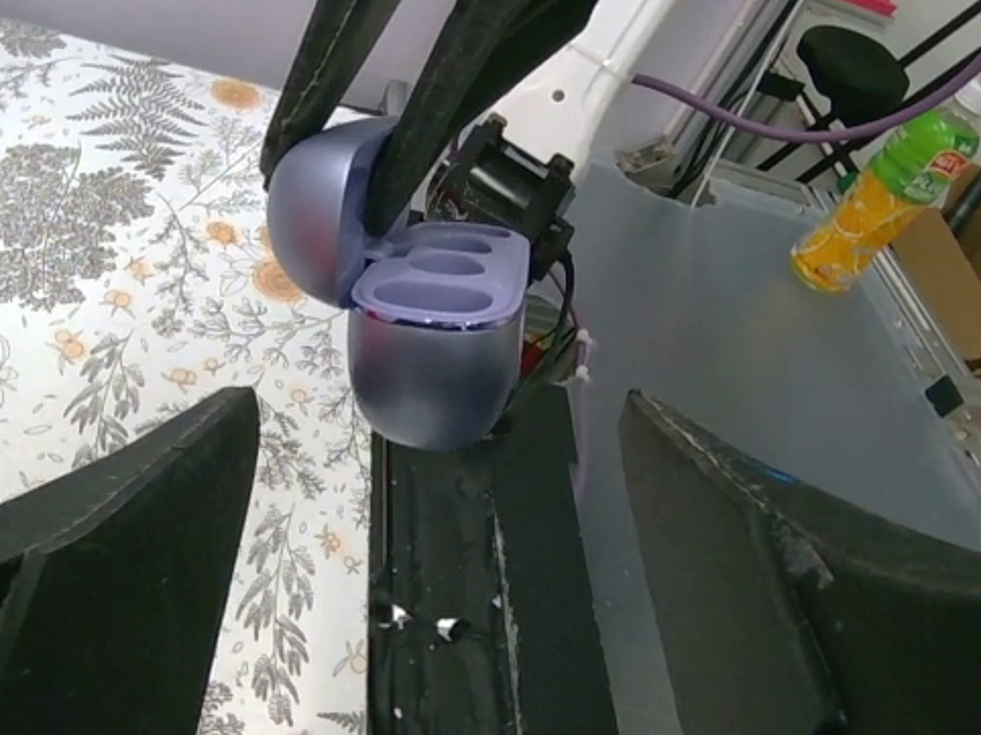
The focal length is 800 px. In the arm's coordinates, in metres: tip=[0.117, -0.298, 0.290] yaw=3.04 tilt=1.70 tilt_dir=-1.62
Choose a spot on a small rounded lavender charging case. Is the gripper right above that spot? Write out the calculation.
Small rounded lavender charging case: at (432, 294)
Where the gripper would land: (438, 407)
Error right in the image ~ -0.012 m
Error up in the image ~ -0.005 m, ignoring height (the point only appears above the landing spot because of the viewpoint)
Image right, in the arm's axes = (cos(yaw), sin(yaw)) = (cos(3.04), sin(3.04)) = (-0.995, 0.101)
Image up, in the arm's axes = (-sin(yaw), cos(yaw)) = (-0.101, -0.995)
Move = error right * image right + error up * image up = -0.012 * (-0.995, 0.101) + (-0.005) * (-0.101, -0.995) = (0.012, 0.004) m
Target = tip + move = (0.117, -0.298) + (0.012, 0.004) = (0.129, -0.294) m
Length of the move = sqrt(0.012**2 + 0.004**2) = 0.013 m
Lined up (within 0.02 m)? 0.013 < 0.02, so yes
